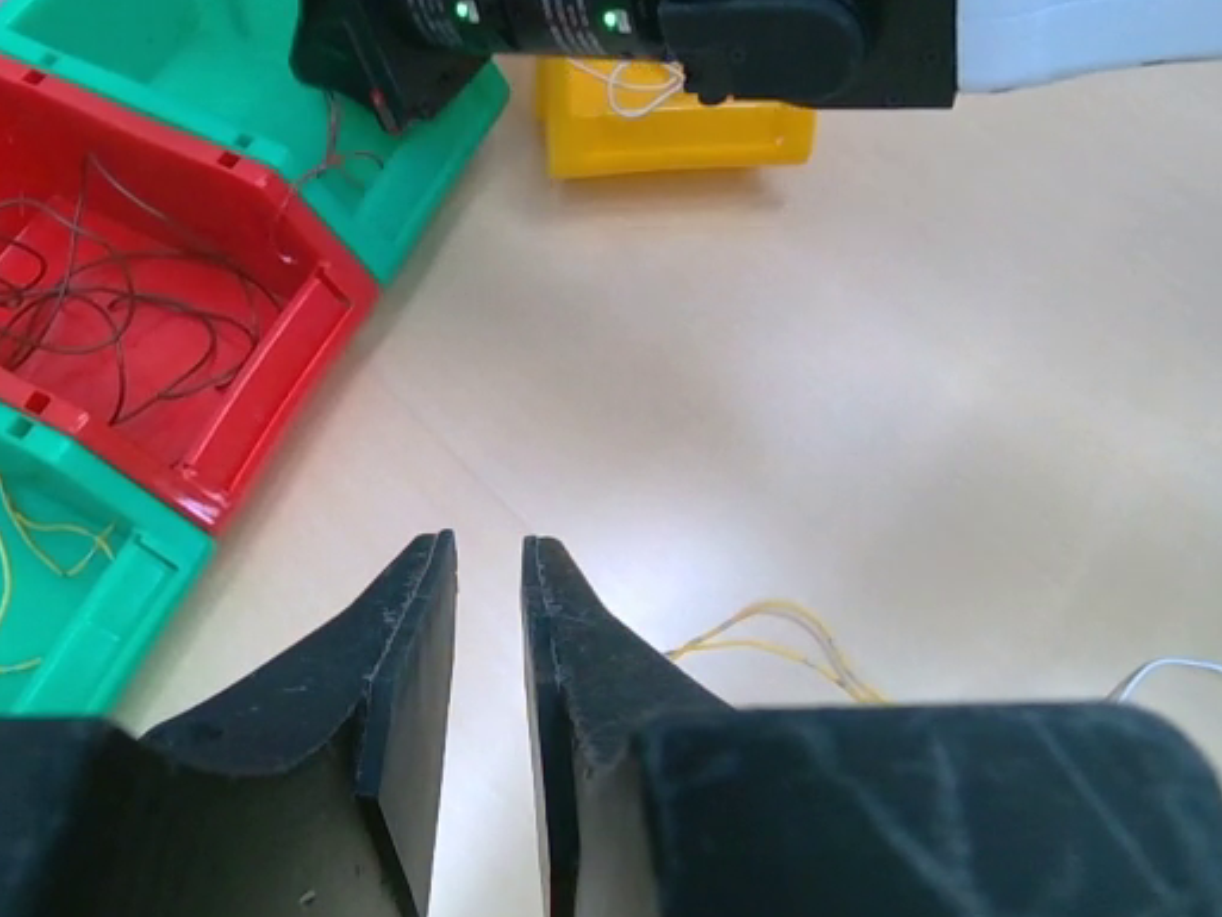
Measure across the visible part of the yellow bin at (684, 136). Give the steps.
Actual size ≈ 12.0 cm
Edges: (541, 117), (815, 117)
Size in pixels = 815 − 541 = 274 px
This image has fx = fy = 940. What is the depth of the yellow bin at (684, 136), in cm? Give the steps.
Depth = focal length × actual size ÷ size in pixels = 940 × 12.0 ÷ 274 = 41.2 cm
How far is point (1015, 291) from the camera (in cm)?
42.0
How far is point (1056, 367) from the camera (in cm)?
40.4
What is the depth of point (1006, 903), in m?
0.03
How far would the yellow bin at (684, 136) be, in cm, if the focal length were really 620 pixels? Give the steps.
Depth = focal length × actual size ÷ size in pixels = 620 × 12.0 ÷ 274 = 27.2 cm
